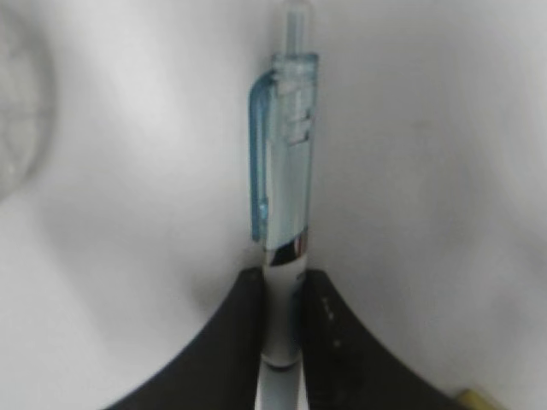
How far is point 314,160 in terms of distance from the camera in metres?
0.109

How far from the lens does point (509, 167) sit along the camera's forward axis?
10.9cm

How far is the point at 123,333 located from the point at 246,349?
0.215 ft

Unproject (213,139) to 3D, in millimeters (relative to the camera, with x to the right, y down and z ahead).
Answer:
(-15, -12, 107)

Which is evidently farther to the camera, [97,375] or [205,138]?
[97,375]

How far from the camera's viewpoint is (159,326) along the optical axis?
0.429 ft

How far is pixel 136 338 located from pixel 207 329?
0.058 meters

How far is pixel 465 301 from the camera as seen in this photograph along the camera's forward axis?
0.124 metres

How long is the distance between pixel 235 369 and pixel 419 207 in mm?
66

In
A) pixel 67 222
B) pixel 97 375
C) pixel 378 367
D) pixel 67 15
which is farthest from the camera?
pixel 97 375

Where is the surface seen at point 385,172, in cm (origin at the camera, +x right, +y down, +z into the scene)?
(2.9, -0.4, 11.0)

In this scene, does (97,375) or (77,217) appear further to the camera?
(97,375)

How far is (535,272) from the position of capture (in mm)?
120

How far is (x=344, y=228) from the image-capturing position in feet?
0.381

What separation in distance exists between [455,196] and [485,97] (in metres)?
0.026

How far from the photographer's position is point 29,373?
0.457 ft

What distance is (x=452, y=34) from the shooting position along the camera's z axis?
0.097 metres

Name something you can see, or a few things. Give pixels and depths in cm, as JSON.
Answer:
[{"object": "pen barrel", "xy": [282, 196], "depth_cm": 10.2}]
